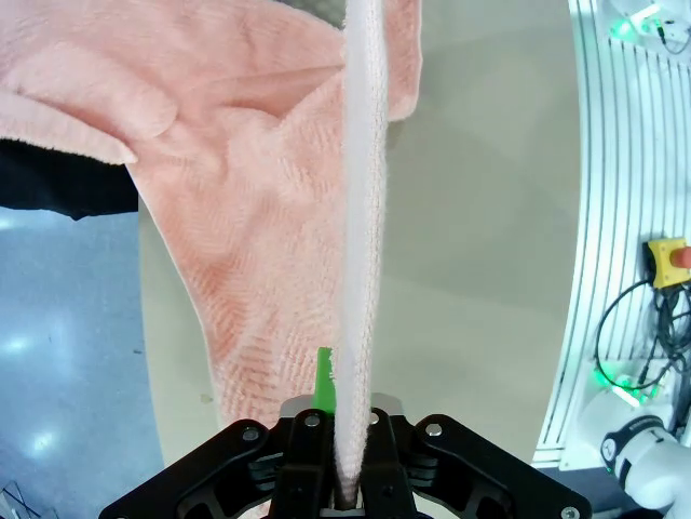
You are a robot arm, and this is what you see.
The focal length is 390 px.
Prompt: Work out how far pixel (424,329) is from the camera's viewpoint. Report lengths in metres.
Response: Approx. 0.485 m.

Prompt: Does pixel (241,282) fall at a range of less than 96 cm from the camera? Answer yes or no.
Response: Yes.

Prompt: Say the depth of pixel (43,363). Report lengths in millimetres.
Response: Approx. 1685 mm.

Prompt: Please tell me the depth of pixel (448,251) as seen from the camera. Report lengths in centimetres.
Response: Approx. 46.7 cm.

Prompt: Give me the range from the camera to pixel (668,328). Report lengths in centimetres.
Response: Approx. 55.0 cm.

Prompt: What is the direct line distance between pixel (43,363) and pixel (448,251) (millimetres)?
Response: Approx. 2252 mm.

